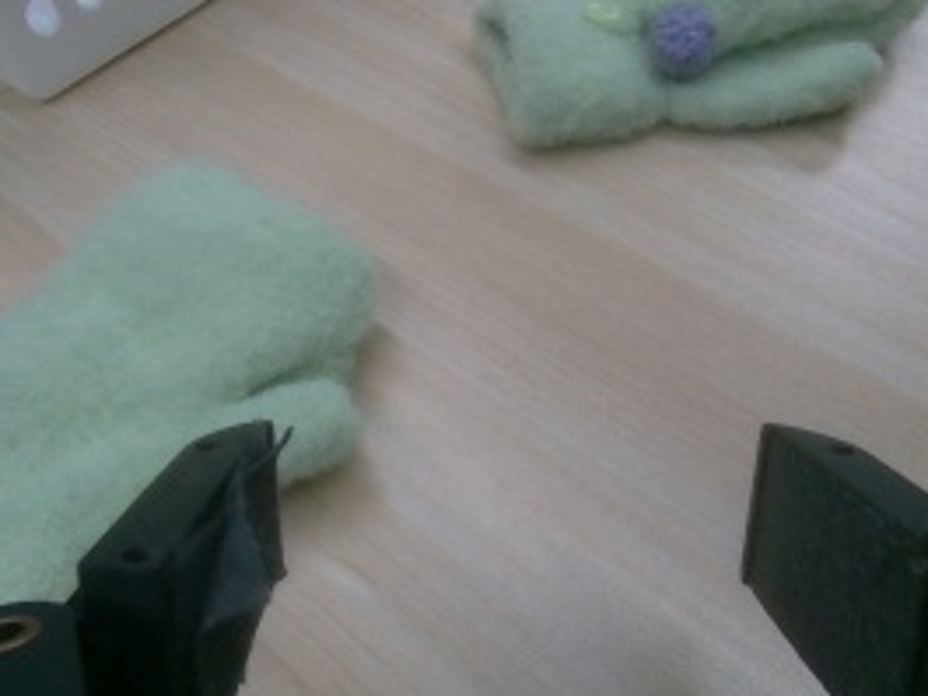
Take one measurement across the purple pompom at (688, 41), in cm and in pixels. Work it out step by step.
Real span ≈ 1.5 cm
Edge pixels: (649, 41), (712, 41)
Apparent span = 712 - 649 = 63 px
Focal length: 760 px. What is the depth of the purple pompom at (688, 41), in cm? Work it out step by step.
Distance = focal length * real span / apparent span = 760 * 1.5 / 63 = 18.1 cm
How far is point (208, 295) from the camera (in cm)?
14.9
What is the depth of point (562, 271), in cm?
17.2
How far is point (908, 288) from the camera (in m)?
0.161
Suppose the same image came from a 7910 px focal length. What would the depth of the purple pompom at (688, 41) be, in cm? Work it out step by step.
Distance = focal length * real span / apparent span = 7910 * 1.5 / 63 = 188.3 cm
